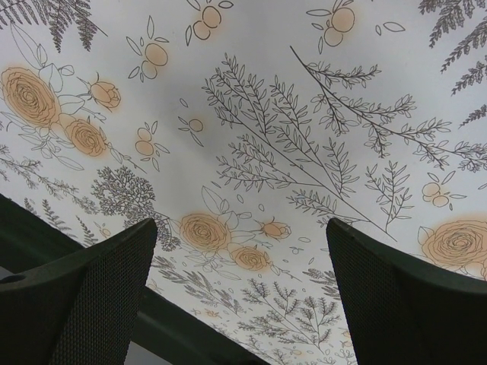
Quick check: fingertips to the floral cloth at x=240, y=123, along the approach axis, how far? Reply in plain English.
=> The along-axis distance from the fingertips to the floral cloth at x=240, y=123 works out to 5.6 centimeters.
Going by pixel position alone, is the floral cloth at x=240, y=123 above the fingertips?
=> Yes.
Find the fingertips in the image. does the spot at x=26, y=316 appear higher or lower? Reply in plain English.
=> The spot at x=26, y=316 is lower in the image.
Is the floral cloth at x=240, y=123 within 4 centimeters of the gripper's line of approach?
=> Yes.
